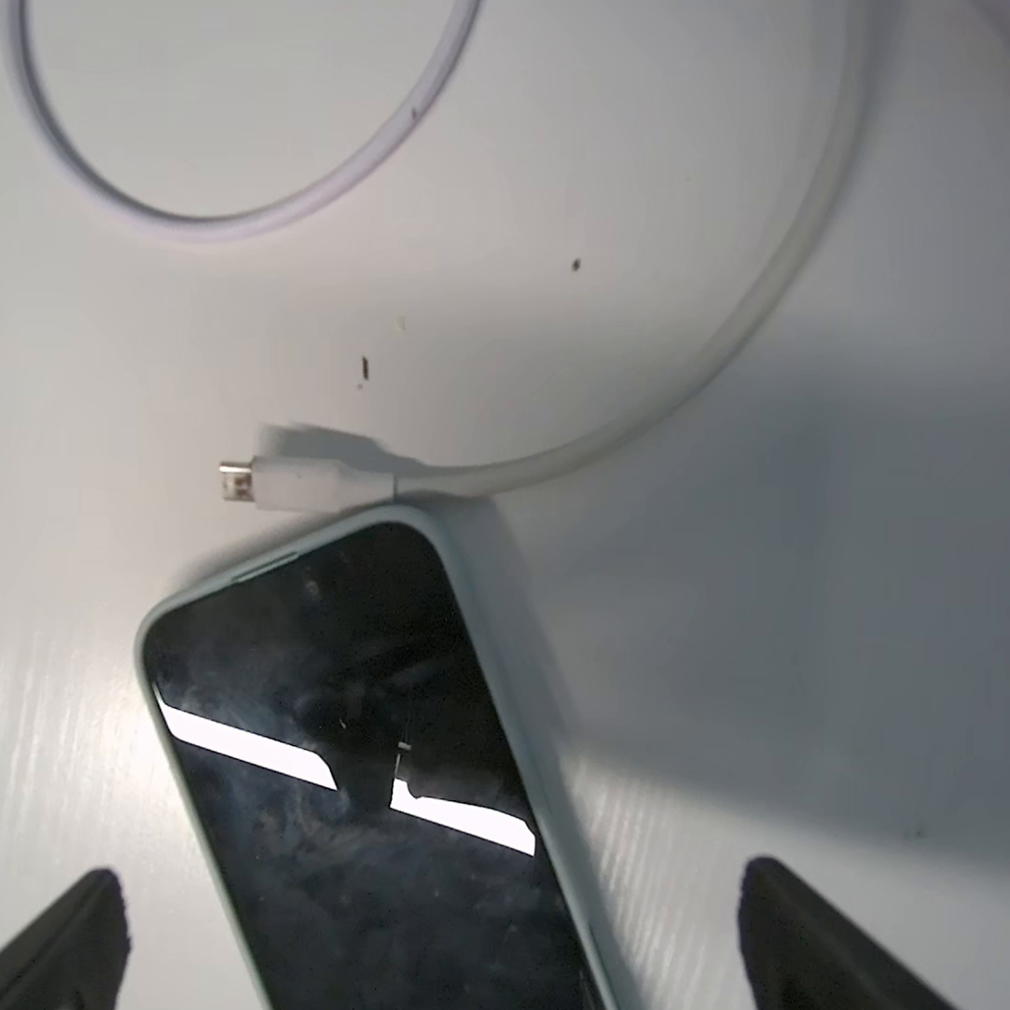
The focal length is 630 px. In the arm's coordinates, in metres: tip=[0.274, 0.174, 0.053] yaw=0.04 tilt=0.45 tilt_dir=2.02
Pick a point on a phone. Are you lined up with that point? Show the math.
Phone: pixel (316, 670)
Spot straight below the gripper: (450, 787)
Error right in the picture: about -0.028 m
Error up in the picture: about 0.020 m
Picture right, in the arm's axes = (cos(yaw), sin(yaw)) = (cos(0.04), sin(0.04)) = (0.999, 0.040)
Picture up, in the arm's axes = (-sin(yaw), cos(yaw)) = (-0.040, 0.999)
Move = error right * picture right + error up * picture up = -0.028 * (0.999, 0.040) + 0.020 * (-0.040, 0.999) = (-0.029, 0.019) m
New position = tip + move = (0.274, 0.174) + (-0.029, 0.019) = (0.245, 0.193) m
Length of the move = sqrt((-0.029)^2 + 0.019^2) = 0.035 m
Lined up (within 0.02 m)? 0.035 >= 0.02, so no
